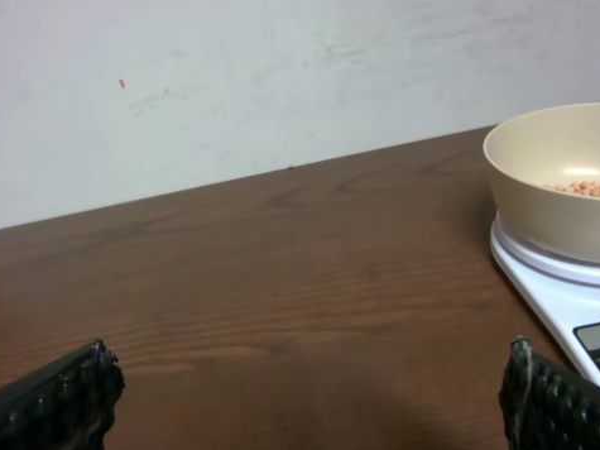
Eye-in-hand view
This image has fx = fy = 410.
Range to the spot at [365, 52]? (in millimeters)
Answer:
537 mm
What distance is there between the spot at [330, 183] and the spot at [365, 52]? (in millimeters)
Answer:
180 mm
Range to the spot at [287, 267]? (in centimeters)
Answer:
40.0 cm
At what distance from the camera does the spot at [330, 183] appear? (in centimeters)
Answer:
53.5 cm
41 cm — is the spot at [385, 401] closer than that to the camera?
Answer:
yes
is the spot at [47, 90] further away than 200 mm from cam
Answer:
yes
